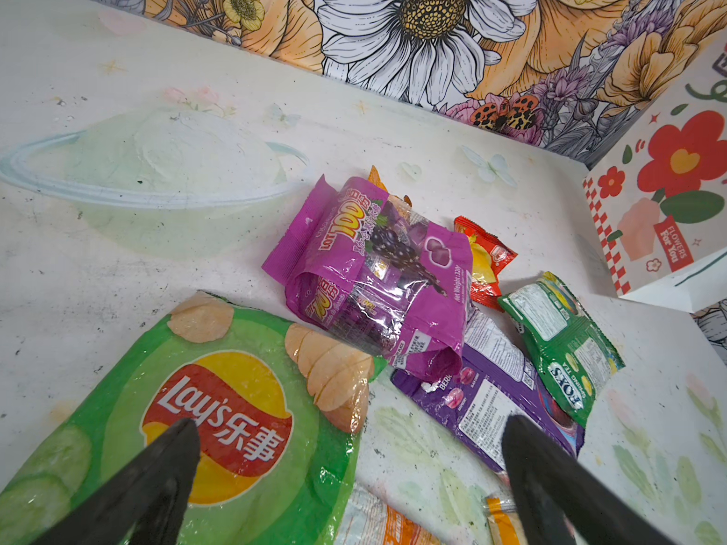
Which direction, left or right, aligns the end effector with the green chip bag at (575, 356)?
right
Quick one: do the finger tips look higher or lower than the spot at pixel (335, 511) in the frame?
higher
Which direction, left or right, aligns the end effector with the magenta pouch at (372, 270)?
right
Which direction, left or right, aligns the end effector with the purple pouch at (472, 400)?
right
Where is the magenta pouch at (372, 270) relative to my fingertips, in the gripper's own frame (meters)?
right: 0.013 m / down: 0.029 m / forward: 0.151 m
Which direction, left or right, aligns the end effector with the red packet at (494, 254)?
right
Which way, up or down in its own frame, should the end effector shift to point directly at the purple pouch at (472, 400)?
down
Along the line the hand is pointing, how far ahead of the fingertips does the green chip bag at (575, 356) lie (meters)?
~0.188 m
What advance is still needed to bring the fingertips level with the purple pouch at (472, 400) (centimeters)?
~12.5 cm
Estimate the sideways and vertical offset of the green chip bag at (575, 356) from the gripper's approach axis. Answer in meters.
right: 0.230 m / down: 0.145 m
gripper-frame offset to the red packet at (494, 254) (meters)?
right: 0.167 m / down: 0.078 m / forward: 0.276 m
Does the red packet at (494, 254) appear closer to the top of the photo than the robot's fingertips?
yes
